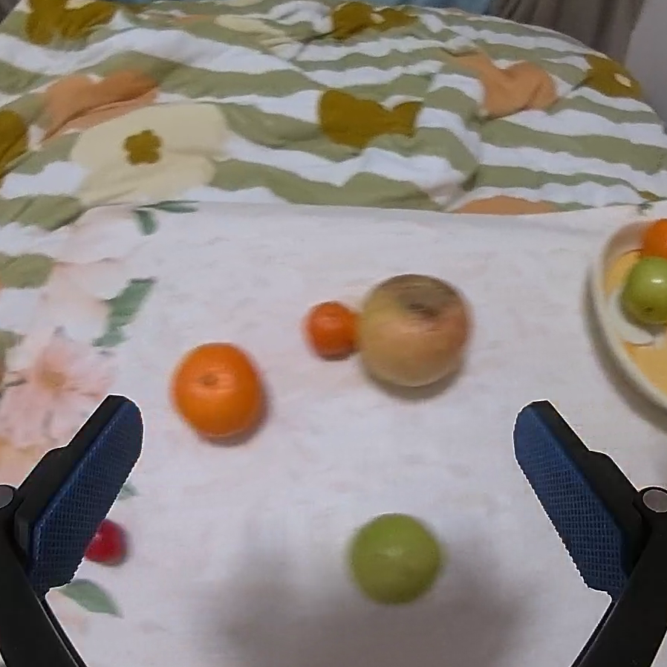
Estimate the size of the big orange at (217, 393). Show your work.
True span: about 5.8 cm
Endpoints: (201, 345), (232, 436)
Span in pixels = sqrt((232 - 201)^2 + (436 - 345)^2) = 96 px
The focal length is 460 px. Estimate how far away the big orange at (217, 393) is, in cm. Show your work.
Distance = focal length * true span / span in pixels = 460 * 5.8 / 96 = 27.8 cm
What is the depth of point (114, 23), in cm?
80.5
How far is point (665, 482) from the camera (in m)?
0.241
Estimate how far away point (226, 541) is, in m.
0.236
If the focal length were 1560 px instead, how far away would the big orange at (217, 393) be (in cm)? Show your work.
Distance = focal length * true span / span in pixels = 1560 * 5.8 / 96 = 94.2 cm
